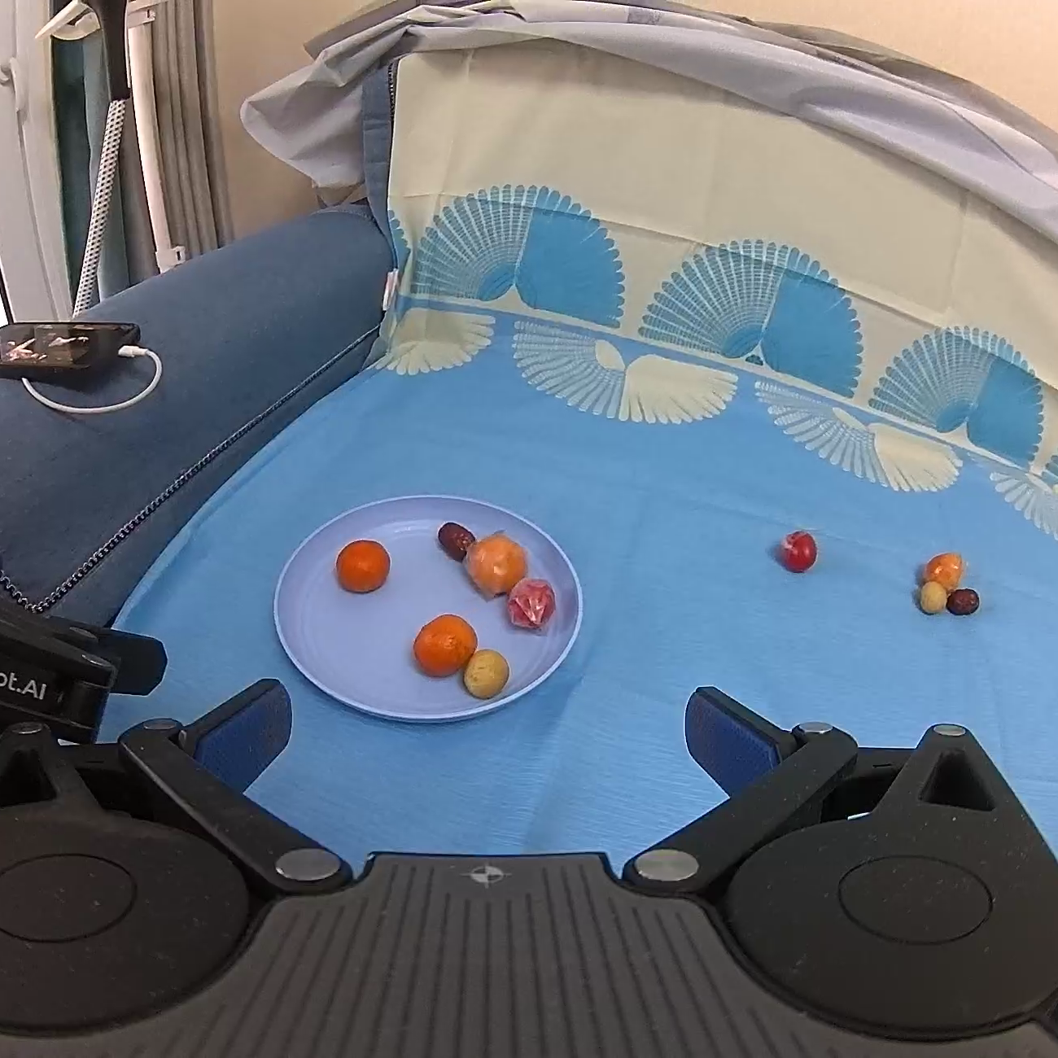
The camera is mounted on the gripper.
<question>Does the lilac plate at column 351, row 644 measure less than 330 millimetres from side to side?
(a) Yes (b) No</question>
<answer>(a) Yes</answer>
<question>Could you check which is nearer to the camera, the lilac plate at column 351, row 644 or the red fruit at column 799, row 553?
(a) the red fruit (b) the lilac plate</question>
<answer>(b) the lilac plate</answer>
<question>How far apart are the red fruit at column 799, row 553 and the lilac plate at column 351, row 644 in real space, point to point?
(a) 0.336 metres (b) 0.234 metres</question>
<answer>(a) 0.336 metres</answer>
